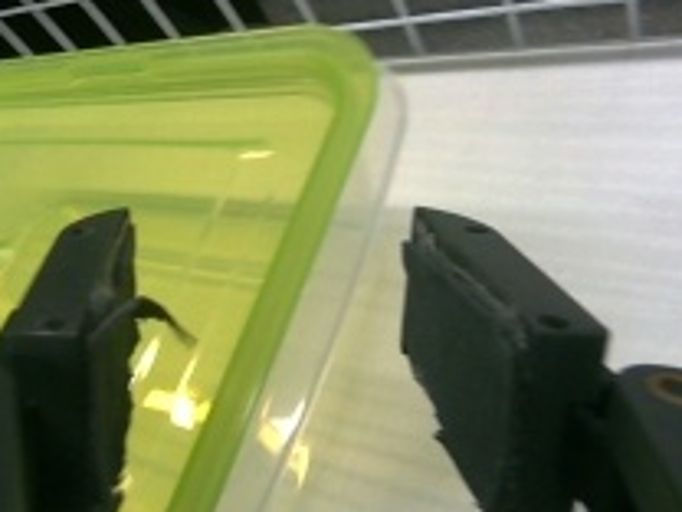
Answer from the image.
Distance from the surface at column 552, row 448 to the surface at column 67, row 346? A rough figure will do. Answer: 2 inches
I'd like the distance from the camera to the surface at column 532, row 123. A rough figure will do. Answer: 7 inches
Between the surface at column 67, row 346 and the surface at column 516, row 96, what's closest to the camera? Answer: The surface at column 67, row 346
is the surface at column 375, row 490 behind the surface at column 552, row 448 depth-wise
Yes or no? Answer: Yes
How much more depth does the surface at column 601, row 57 have than the surface at column 54, row 385? A rough figure will do. Answer: 4 inches
